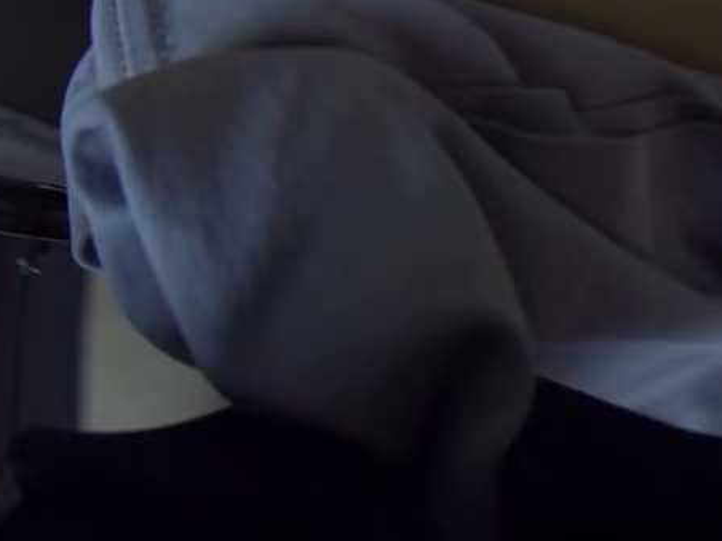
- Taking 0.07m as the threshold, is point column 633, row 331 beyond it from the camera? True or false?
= true
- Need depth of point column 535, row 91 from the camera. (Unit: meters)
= 0.131
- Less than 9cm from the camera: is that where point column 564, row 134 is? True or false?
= false
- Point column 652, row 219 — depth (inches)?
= 5.3
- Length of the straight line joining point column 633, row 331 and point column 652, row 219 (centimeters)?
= 3.6
